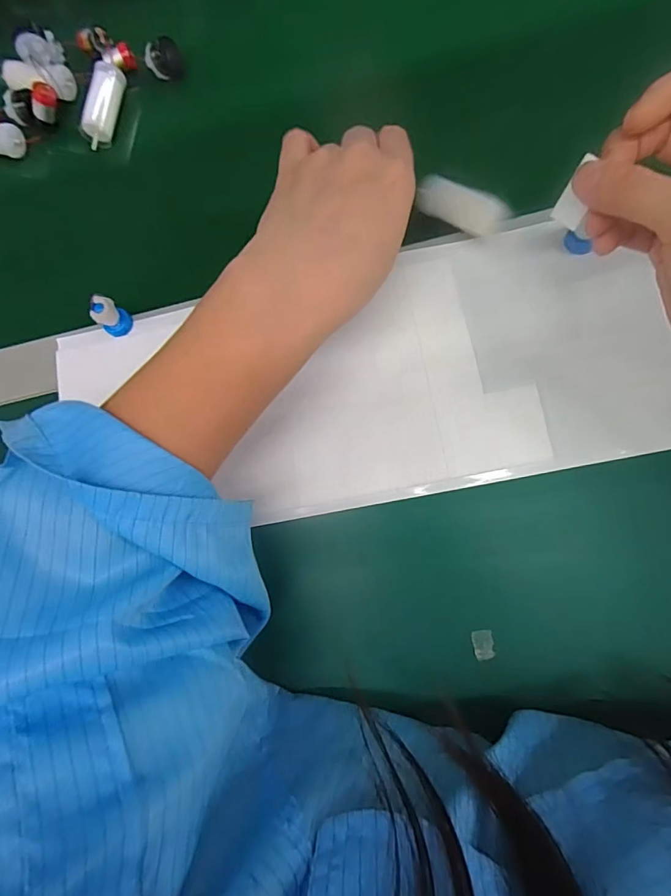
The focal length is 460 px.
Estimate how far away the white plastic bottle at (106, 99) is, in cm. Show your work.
Edges: (114, 63), (92, 150)
True span ≈ 6.6 cm
Span in the image = √((114 − 92)² + (150 − 63)²) = 90 px
Distance from the camera = focal length × true span ÷ span in the image = 460 × 6.6 ÷ 90 = 33.7 cm
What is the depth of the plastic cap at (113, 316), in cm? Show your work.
Edges: (90, 299), (130, 331)
True span ≈ 3.4 cm
Span in the image = √((130 − 90)² + (331 − 299)²) = 51 px
Distance from the camera = focal length × true span ÷ span in the image = 460 × 3.4 ÷ 51 = 30.7 cm
